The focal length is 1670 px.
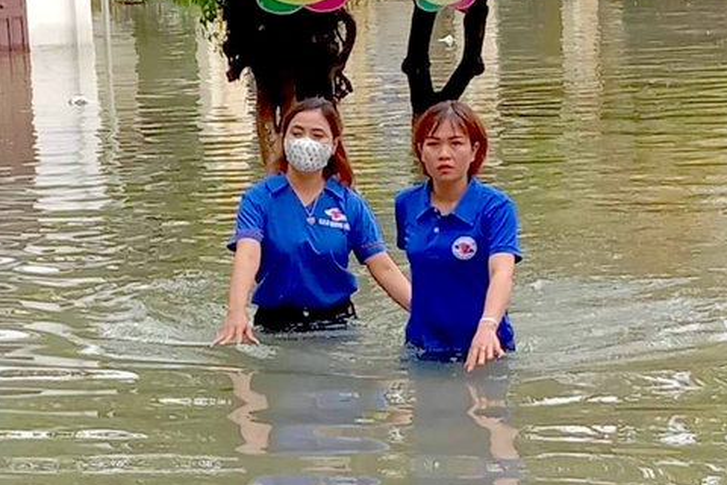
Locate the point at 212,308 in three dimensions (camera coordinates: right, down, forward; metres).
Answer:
(-0.71, 0.31, 7.90)

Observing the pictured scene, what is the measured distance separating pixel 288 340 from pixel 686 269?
2.44 metres

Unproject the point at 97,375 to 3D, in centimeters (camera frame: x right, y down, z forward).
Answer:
(-105, 52, 658)

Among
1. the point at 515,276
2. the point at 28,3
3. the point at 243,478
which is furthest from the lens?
the point at 28,3

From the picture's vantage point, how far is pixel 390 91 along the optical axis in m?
17.8

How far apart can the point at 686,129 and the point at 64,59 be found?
1362 centimetres

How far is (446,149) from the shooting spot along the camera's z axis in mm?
6132

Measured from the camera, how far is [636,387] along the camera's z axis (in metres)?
6.16

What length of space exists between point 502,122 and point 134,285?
22.3 ft

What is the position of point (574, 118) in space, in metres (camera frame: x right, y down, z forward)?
(1.87, -1.09, 14.73)

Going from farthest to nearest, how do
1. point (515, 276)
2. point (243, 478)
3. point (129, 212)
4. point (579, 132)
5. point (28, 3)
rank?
point (28, 3), point (579, 132), point (129, 212), point (515, 276), point (243, 478)

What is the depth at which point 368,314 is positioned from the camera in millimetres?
7674

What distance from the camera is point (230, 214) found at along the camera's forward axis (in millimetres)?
10487

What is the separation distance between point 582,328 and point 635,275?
1.15 m

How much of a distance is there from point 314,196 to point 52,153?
7.46 metres

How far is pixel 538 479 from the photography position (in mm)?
5080

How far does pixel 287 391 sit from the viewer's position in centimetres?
626

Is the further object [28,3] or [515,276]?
[28,3]

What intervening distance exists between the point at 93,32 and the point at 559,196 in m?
19.4

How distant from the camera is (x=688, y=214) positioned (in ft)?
32.4

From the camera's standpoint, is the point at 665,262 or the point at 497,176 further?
the point at 497,176

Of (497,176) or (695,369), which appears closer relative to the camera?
(695,369)

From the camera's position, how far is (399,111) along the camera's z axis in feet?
52.2
